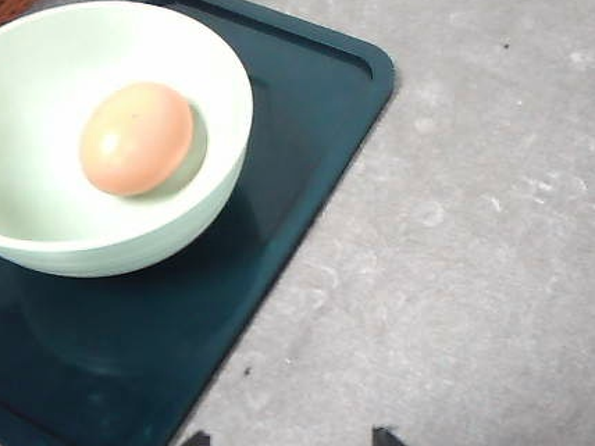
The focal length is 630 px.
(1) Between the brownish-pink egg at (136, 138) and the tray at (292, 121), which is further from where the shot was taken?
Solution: The tray is further away.
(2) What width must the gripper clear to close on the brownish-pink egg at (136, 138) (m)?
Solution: About 0.055 metres.
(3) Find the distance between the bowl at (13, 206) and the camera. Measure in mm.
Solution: I'd say 270 millimetres.
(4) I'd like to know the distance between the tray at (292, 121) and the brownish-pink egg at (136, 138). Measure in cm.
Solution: roughly 8.9 centimetres
